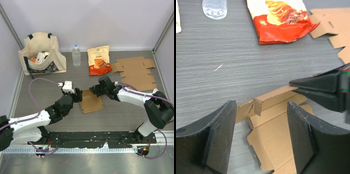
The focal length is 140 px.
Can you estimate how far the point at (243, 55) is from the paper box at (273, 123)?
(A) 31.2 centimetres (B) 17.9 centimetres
B
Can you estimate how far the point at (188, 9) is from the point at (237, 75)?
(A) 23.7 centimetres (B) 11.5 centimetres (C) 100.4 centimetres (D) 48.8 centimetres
A
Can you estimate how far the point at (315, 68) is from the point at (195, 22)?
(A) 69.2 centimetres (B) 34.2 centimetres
B
